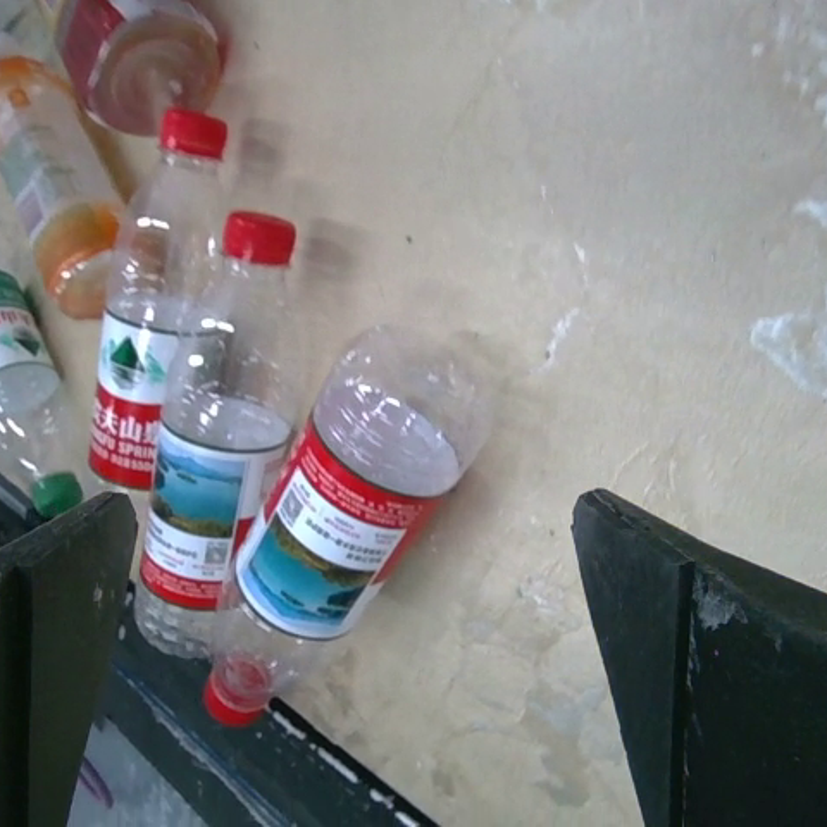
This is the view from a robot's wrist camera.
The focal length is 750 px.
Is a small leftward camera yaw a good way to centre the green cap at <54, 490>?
Yes.
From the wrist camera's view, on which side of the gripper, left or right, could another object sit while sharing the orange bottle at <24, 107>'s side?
Left.
